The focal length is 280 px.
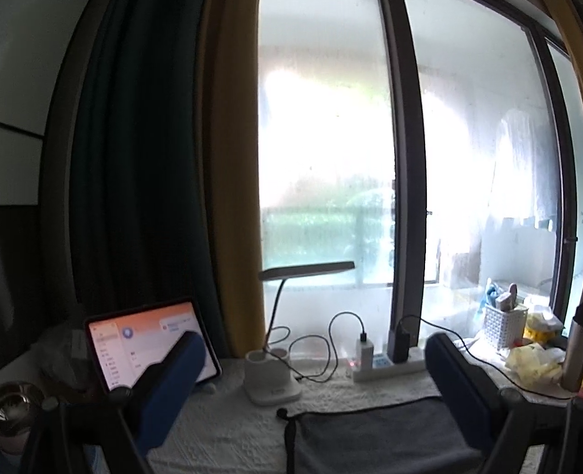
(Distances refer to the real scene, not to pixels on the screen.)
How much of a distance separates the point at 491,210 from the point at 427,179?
0.919 ft

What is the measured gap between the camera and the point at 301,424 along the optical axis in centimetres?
38.7

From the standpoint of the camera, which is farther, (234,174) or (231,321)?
(231,321)

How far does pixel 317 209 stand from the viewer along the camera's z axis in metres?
0.724

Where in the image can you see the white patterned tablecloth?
(232, 466)

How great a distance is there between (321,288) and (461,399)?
26.73 inches

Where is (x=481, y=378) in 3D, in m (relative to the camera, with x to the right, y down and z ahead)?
(0.060, 0.044, 0.066)

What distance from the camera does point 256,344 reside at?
2.001ft

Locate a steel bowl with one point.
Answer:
(10, 409)

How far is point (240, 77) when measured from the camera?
1.673 ft

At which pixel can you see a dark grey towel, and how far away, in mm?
(374, 450), 311 mm

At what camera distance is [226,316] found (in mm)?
588

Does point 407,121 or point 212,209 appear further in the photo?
point 407,121

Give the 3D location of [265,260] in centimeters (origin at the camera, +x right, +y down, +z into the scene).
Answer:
(-6.8, 6.1, 71.8)

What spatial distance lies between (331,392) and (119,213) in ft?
1.909

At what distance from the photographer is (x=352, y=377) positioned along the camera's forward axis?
0.529 m

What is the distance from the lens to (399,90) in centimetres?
68.8

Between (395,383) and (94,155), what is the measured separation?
2.732ft

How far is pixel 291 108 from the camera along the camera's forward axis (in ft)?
2.284
